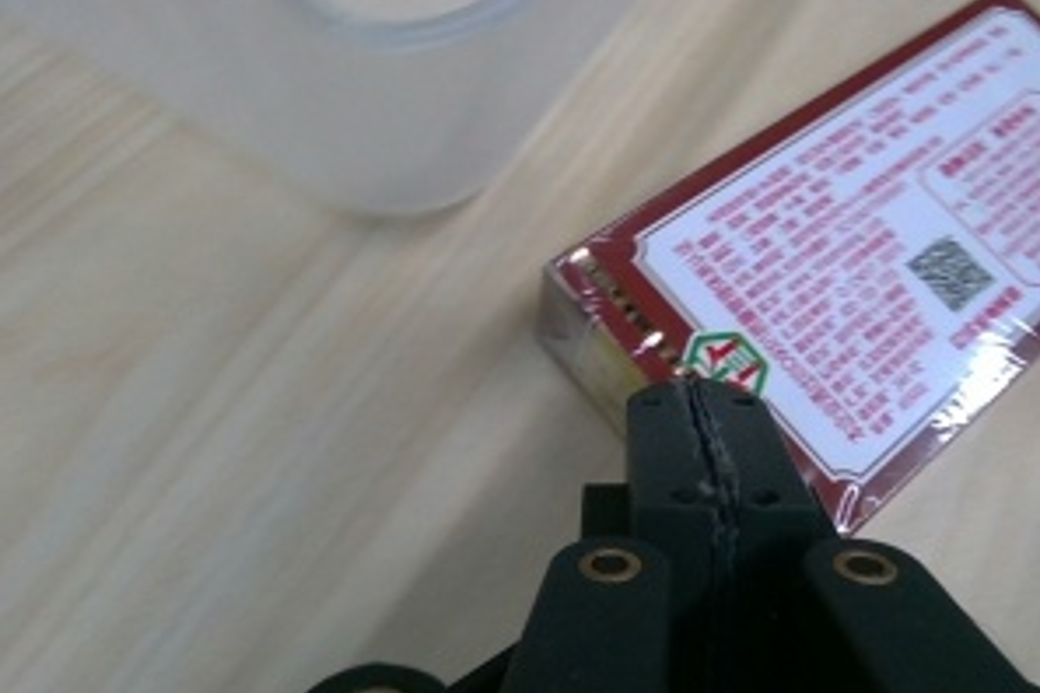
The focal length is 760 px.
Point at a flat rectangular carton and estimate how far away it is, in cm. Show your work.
Pixel: (880, 274)
Opposite edges: (768, 129), (1014, 378)
Apparent size = √((1014 − 768)² + (378 − 129)²) = 350 px
True size ≈ 5.7 cm
Depth = focal length × true size / apparent size = 760 × 5.7 / 350 = 12.4 cm
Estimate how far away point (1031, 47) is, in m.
0.147
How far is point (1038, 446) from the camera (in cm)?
14.3
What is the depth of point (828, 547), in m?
0.074
